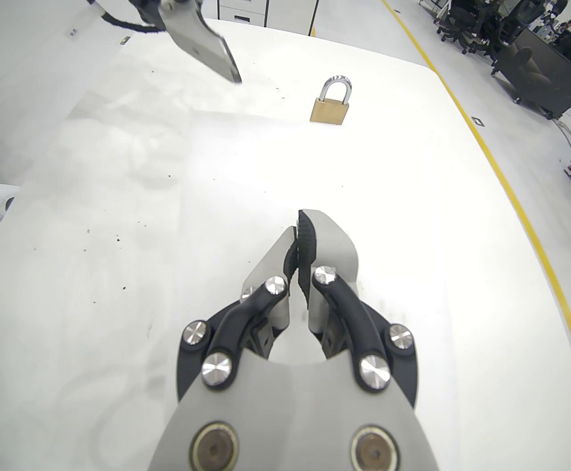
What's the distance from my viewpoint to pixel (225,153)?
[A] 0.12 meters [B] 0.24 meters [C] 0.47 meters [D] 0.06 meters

B

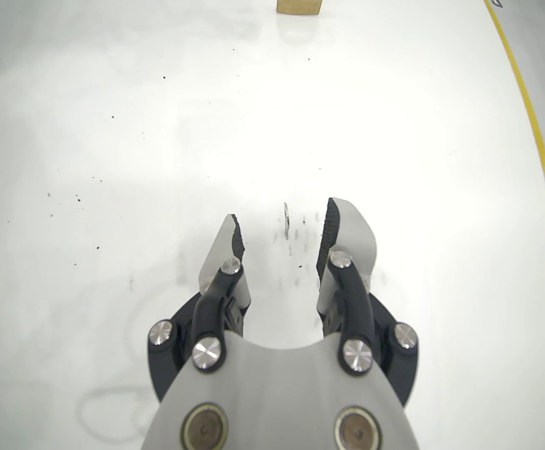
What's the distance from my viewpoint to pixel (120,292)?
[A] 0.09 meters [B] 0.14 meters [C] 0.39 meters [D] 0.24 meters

B

